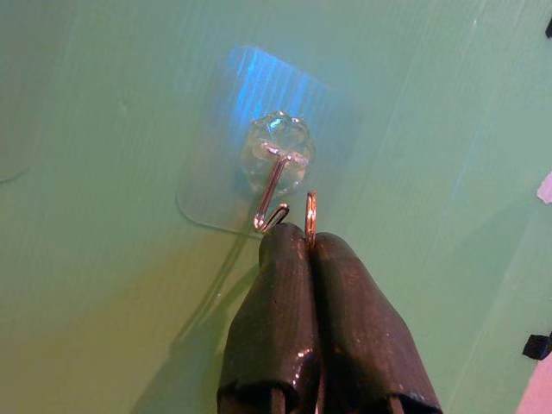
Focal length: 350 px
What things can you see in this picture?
A clear adhesive-looking hook with a bent metal wire, a dark two-fingered gripper, a greenish surface, and some black and pink bits at the right edge.
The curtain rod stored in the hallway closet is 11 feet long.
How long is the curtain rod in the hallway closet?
11 feet
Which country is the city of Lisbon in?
Portugal
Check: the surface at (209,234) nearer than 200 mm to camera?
yes
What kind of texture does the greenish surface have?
It has faint, fine parallel lines running across it.
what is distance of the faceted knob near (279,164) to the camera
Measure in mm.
The image puts the faceted knob near (279,164) at a depth of 112 mm.
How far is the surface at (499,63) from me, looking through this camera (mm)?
The z-distance from the camera to the surface at (499,63) is 148 mm.
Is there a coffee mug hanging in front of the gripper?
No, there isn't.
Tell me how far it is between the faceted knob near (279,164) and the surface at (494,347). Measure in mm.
Going straight from the faceted knob near (279,164) to the surface at (494,347) covers 194 mm.
